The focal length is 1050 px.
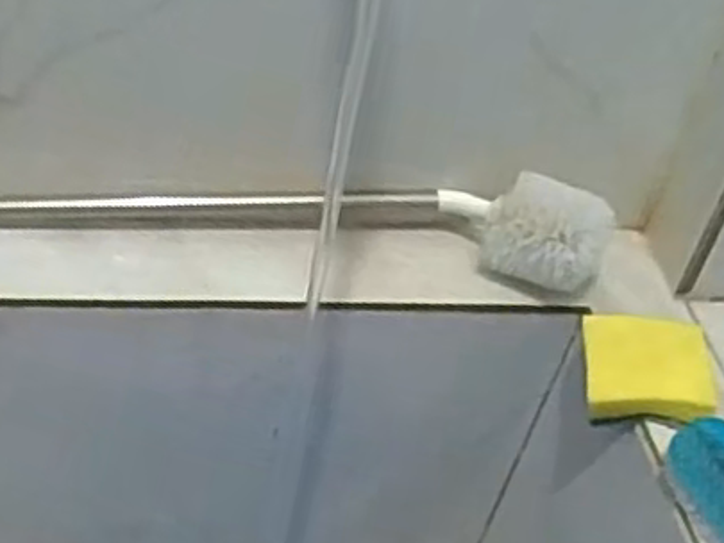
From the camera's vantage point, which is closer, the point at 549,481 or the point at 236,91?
the point at 236,91

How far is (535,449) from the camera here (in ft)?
2.71

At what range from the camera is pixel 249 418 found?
77.3 cm

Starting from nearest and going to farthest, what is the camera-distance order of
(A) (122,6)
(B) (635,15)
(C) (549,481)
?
(A) (122,6), (B) (635,15), (C) (549,481)

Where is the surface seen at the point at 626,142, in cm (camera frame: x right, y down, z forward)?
(17.9, -8.9, 75.6)

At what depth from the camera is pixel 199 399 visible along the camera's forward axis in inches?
30.02

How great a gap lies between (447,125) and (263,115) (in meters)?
0.13

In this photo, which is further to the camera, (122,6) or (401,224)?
(401,224)

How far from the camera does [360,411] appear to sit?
2.758ft

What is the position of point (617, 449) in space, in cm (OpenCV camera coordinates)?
(16.2, 11.5, 70.1)

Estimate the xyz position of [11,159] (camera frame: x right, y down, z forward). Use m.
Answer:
(-0.240, -0.077, 0.697)

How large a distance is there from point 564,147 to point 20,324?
396 millimetres

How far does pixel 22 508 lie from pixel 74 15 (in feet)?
1.31

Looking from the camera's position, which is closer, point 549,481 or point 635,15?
point 635,15

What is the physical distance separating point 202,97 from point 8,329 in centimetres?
20.9

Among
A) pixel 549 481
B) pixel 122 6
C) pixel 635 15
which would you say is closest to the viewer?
pixel 122 6

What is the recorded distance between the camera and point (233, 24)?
679mm

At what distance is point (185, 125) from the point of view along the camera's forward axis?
70.8 centimetres

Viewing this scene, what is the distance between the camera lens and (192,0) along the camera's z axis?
2.176 feet

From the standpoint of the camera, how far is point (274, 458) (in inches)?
31.20

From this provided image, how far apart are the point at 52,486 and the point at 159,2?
388 millimetres

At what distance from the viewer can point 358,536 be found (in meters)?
0.92

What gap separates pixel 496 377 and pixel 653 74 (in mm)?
249
